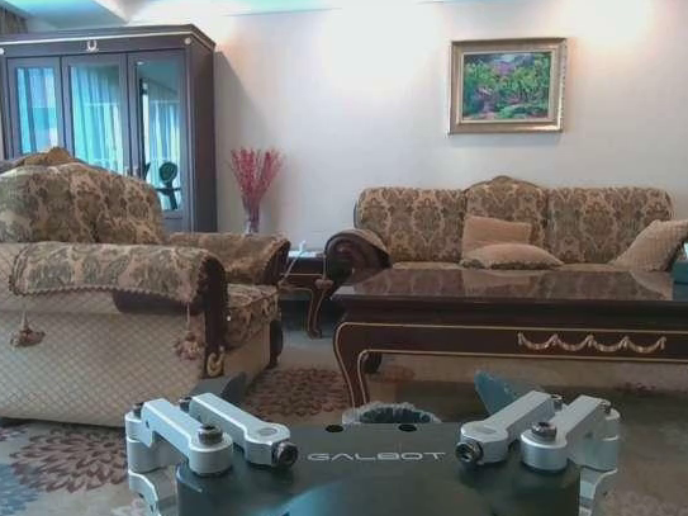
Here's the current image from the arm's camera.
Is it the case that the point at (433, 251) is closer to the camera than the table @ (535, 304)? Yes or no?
no
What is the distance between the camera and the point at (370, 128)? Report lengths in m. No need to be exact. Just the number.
3.69
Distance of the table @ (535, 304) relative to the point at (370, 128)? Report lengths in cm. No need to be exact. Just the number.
242
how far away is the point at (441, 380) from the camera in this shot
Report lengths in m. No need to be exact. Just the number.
2.30
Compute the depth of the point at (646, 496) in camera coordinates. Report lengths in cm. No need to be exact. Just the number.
135
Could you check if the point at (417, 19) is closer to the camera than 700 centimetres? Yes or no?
yes
